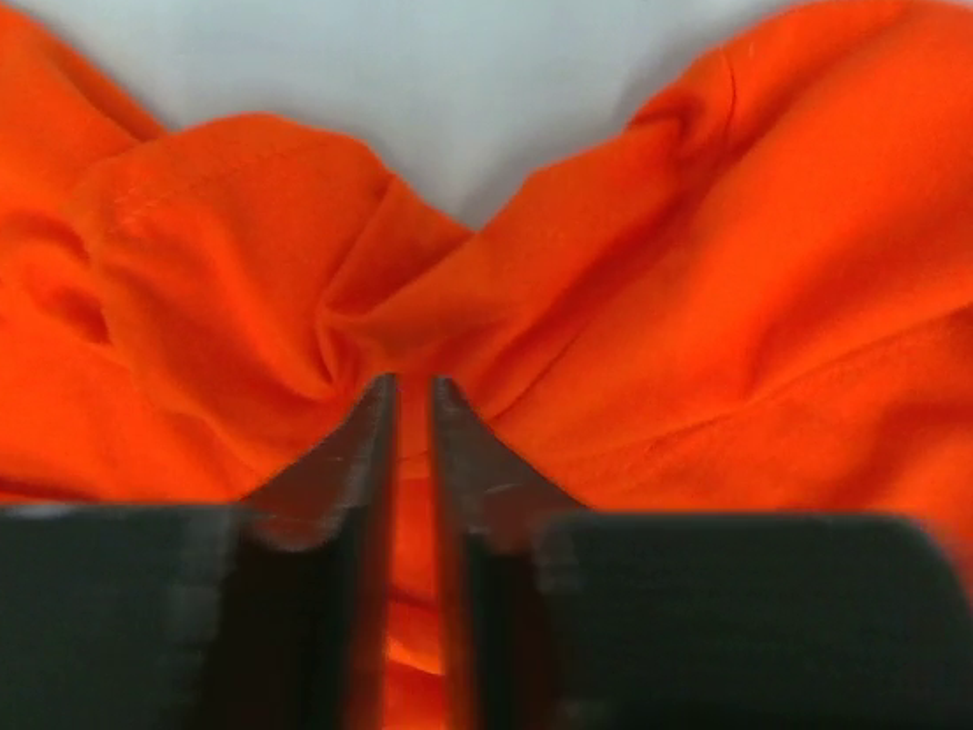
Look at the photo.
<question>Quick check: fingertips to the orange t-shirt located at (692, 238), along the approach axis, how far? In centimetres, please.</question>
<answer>4.1 cm.</answer>
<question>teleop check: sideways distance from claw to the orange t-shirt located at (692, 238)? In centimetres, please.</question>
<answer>Right: 7.0 cm.</answer>
